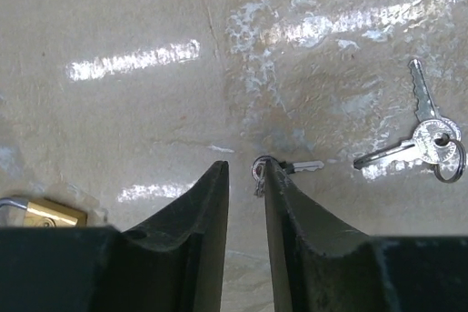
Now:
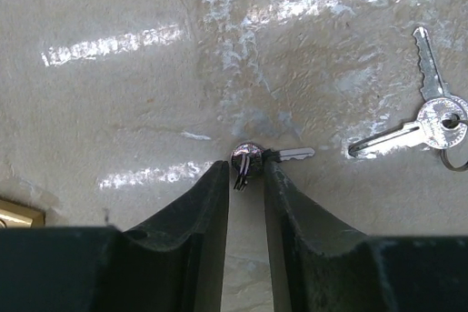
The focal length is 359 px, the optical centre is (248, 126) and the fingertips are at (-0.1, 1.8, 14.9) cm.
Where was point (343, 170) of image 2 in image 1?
[348, 181]
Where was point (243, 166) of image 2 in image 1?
[262, 176]
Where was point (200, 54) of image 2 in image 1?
[227, 79]
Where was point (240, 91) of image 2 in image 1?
[260, 111]
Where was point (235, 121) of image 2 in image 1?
[256, 137]
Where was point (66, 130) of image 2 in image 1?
[110, 142]
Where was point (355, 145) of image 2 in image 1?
[360, 160]
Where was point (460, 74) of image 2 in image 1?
[449, 99]
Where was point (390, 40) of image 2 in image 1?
[389, 70]
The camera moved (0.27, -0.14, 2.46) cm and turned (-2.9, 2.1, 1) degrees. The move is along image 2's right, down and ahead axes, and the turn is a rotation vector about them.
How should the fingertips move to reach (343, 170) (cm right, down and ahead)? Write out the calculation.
In image 1: (348, 181)
Lens distortion: small, but the shift is too small to rely on once the turn is undone
Estimated depth ≈ 14.9 cm
Right of the camera = (x − centre x) × depth / focal length = (343 − 248) × 14.9 / 359 = 3.9 cm
Down from the camera = (y − centre y) × depth / focal length = (170 − 126) × 14.9 / 359 = 1.8 cm
Offset = (right, down, depth) − fingertips = (3.9, 1.8, 14.9) − (-0.1, 1.8, 14.9) = (4.0, 0.0, 0.0) cm
Between the fingers? maybe
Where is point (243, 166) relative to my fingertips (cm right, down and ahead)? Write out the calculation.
In image 1: (262, 176)
Lens distortion: small
Without the rotation = (262, 176) rotated by (2.9, -2.1, -1) degrees = (249, 157)
Shift in y = 157 − 166 = -9 px, too small to triangulate
Estimated depth ≈ 15.2 cm
Right of the camera = (x − centre x) × depth / focal length = (243 − 248) × 15.2 / 359 = -0.2 cm
Down from the camera = (y − centre y) × depth / focal length = (166 − 126) × 15.2 / 359 = 1.7 cm
Offset = (right, down, depth) − fingertips = (-0.2, 1.7, 15.2) − (-0.1, 1.8, 14.9) = (-0.1, -0.1, 0.3) cm
Between the fingers? yes
